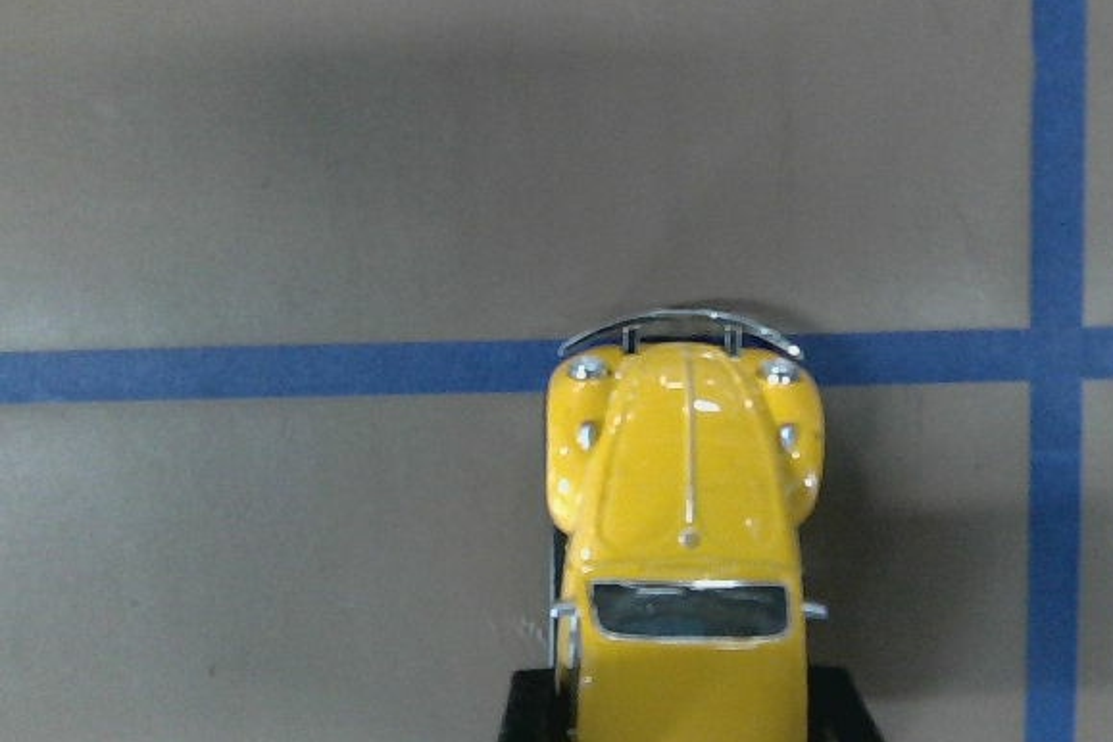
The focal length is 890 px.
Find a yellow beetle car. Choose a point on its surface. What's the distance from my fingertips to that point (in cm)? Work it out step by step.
Where the fingertips would meet: pixel (688, 715), depth ≈ 16.0 cm
Yellow beetle car: pixel (685, 420), depth ≈ 14.5 cm
Forward = object depth - fingertip depth = 14.5 - 16.0 = -1.5 cm
Right of the fingertips ≈ -0.2 cm
Down from the fingertips ≈ -5.4 cm
Total distance = √(forward² + right² + down²) = √((-1.5)² + (-0.2)² + (-5.4)²) = 5.6 cm
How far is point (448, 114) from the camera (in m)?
0.168
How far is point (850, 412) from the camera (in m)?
0.172
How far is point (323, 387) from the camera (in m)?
0.172
